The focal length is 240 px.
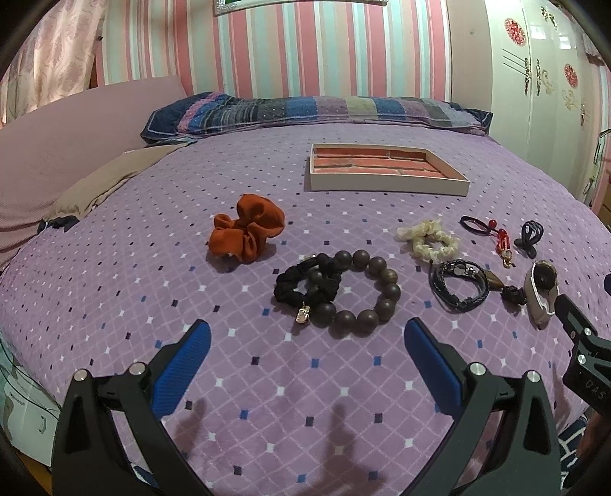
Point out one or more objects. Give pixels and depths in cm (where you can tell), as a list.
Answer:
- open tray (386,185): 40.1 cm
- purple bedspread (134,275): 25.7 cm
- striped wall (306,50): 130.7 cm
- dark braided bracelet (458,290)
- black scrunchie (306,286)
- cream scrunchie (430,239): 27.7 cm

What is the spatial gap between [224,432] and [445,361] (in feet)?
0.544

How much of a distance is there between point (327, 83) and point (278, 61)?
42.9 centimetres

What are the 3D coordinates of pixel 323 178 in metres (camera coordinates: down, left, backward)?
(-0.127, -0.032, -0.404)

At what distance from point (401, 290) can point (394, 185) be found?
0.249 metres

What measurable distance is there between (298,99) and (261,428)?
1.421 metres

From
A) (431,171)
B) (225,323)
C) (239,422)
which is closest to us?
(239,422)

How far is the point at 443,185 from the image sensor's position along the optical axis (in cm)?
38.9

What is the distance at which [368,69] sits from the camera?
1.370m

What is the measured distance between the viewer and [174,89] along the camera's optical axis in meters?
1.346

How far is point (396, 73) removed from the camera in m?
1.354

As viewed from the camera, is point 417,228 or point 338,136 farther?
point 338,136

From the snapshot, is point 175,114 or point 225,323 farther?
point 175,114

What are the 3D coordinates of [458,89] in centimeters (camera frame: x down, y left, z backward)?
(-126.4, -120.1, -122.2)

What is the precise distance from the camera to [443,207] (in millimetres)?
353

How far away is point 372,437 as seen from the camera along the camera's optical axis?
5.04 inches

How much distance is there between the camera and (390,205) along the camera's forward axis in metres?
0.360

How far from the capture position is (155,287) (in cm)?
24.0
